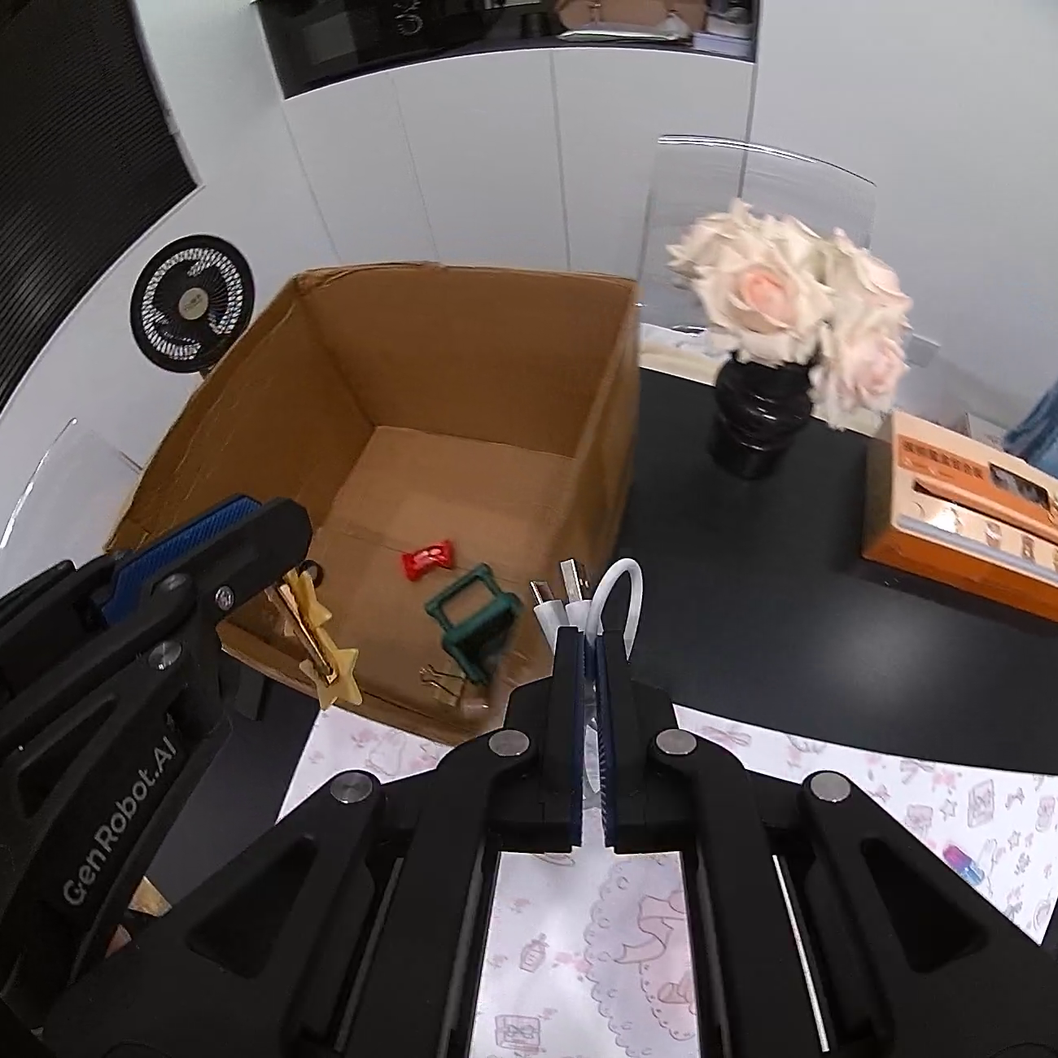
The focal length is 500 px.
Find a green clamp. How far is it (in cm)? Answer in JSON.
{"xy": [473, 640], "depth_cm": 35.0}
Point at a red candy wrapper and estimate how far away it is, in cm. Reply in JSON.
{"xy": [418, 563], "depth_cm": 41.6}
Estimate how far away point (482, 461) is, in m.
0.476
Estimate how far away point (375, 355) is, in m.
0.407
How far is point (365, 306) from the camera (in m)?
0.355
